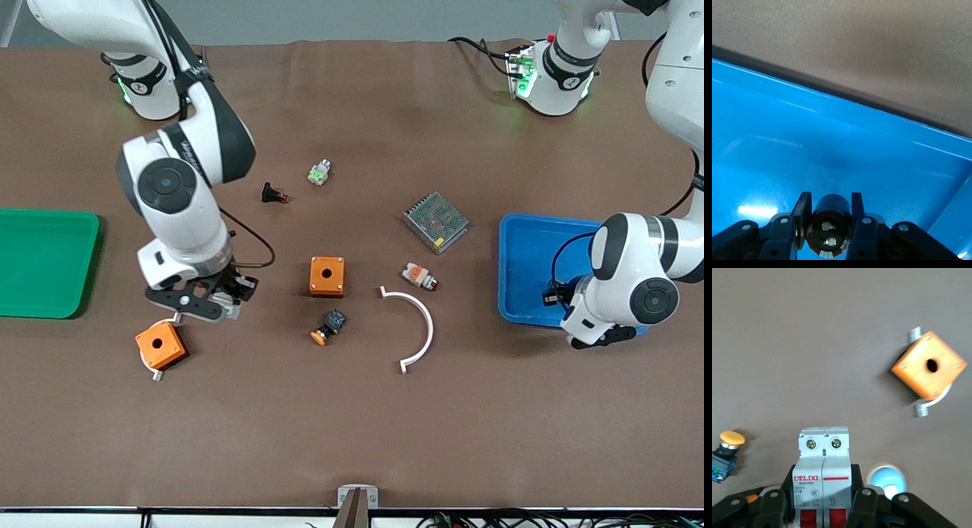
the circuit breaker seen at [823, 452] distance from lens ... 148 millimetres
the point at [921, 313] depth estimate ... 377 millimetres
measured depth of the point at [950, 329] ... 380 millimetres
